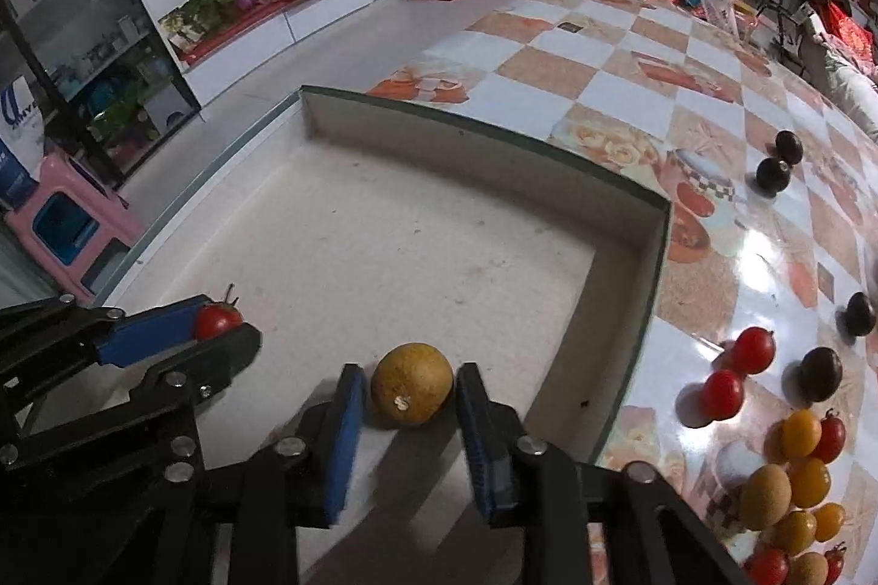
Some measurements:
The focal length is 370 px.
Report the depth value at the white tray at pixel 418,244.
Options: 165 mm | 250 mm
165 mm
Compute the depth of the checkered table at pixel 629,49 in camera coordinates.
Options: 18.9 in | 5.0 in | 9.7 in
9.7 in
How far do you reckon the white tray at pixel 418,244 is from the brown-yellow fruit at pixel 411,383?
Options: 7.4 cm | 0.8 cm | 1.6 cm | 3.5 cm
7.4 cm
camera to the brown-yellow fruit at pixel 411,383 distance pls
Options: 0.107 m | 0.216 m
0.107 m
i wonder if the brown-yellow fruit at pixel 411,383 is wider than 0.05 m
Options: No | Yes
No
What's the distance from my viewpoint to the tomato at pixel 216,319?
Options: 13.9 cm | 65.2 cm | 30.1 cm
13.9 cm
